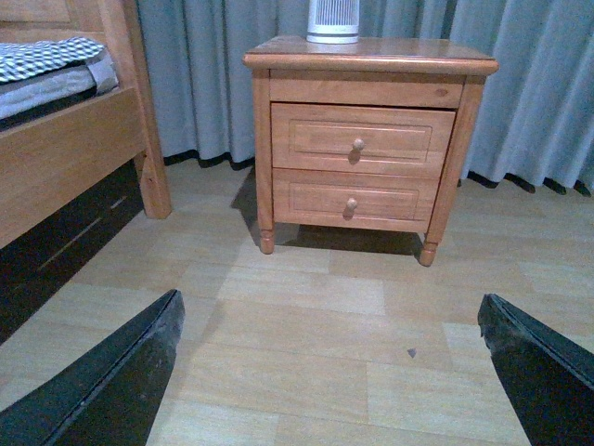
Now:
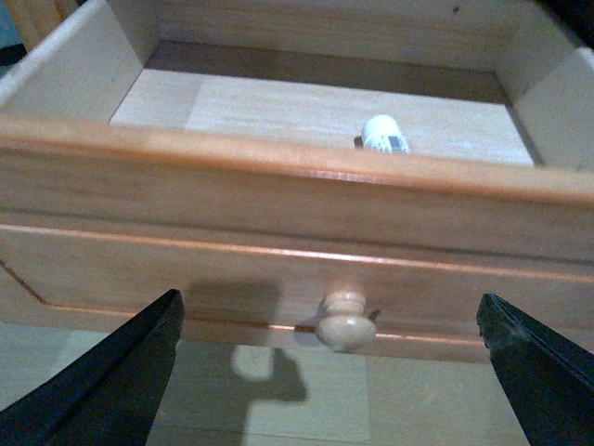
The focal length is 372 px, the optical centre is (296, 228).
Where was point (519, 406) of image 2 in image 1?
on the gripper
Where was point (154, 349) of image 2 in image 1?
on the gripper
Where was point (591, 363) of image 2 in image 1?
on the gripper
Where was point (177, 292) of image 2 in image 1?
on the gripper
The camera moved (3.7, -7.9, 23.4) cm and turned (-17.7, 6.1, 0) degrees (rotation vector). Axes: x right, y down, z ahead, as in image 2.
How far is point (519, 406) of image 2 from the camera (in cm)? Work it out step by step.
In image 1: it moves with the camera, so can't triangulate
Depth by eye ≈ 8.6 cm
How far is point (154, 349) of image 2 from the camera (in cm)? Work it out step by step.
In image 1: it moves with the camera, so can't triangulate
Depth by eye ≈ 8.3 cm
